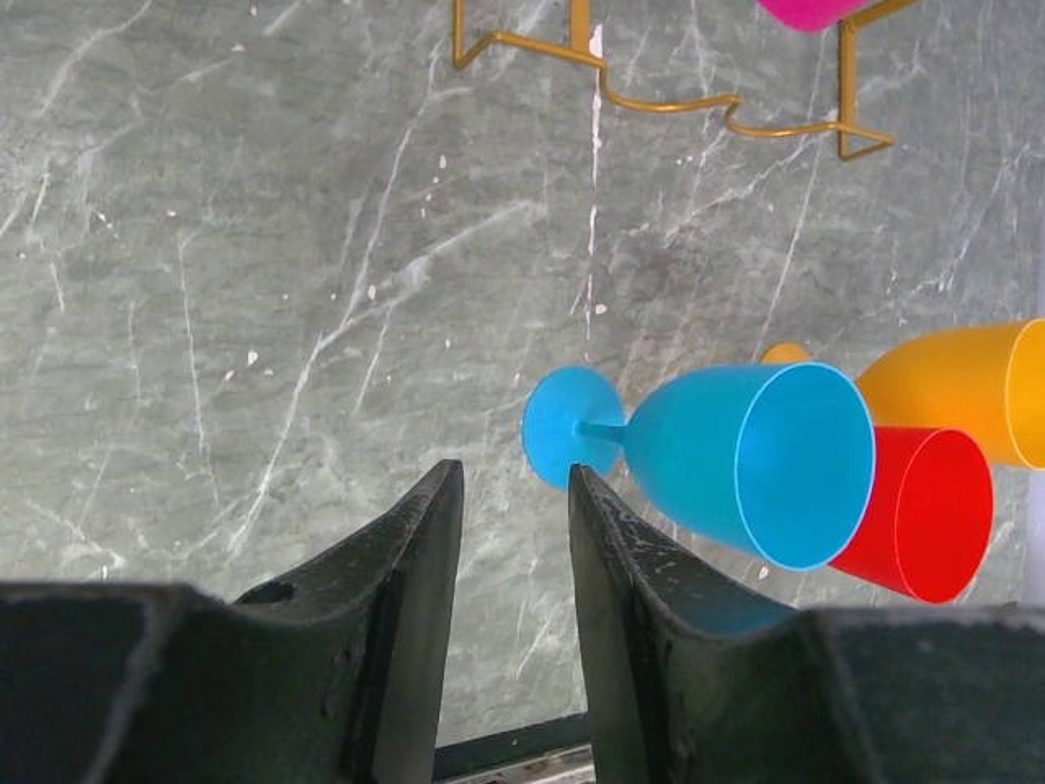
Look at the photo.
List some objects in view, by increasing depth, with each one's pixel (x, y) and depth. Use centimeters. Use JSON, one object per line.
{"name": "blue plastic wine glass", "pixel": [776, 464], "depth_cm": 30.6}
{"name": "red plastic cup", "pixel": [924, 531], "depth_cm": 33.3}
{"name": "gold wire rack", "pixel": [854, 139], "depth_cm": 52.2}

